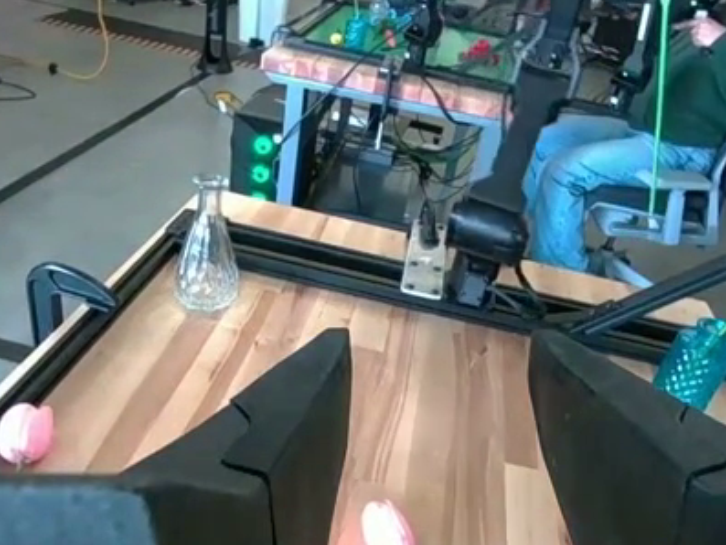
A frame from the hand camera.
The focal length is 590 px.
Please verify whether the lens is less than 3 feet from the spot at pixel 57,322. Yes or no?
yes
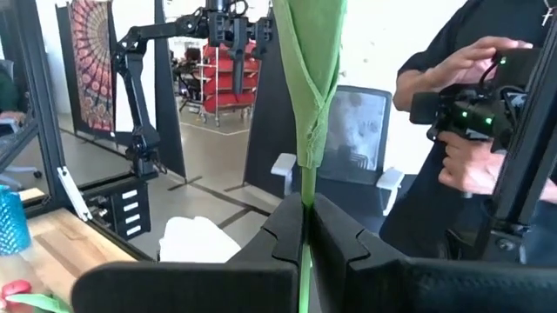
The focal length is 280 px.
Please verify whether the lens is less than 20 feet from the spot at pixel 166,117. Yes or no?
yes
